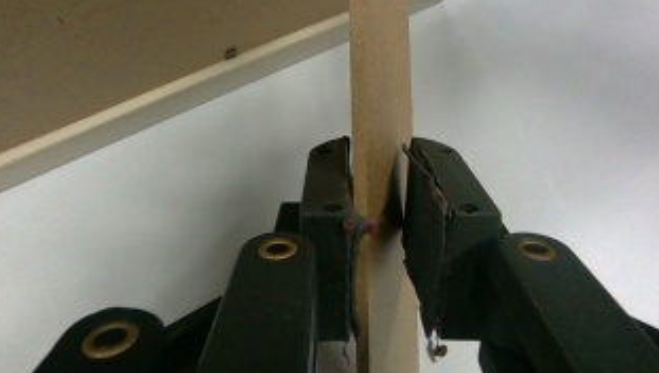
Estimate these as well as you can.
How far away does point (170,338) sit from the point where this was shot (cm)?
6.4 cm
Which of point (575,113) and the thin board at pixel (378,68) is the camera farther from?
Point (575,113)
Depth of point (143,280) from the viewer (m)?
0.168 m
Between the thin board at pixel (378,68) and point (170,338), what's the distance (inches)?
2.3 in
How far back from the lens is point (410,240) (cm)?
9.5 cm
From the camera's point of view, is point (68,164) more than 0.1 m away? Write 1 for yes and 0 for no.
1
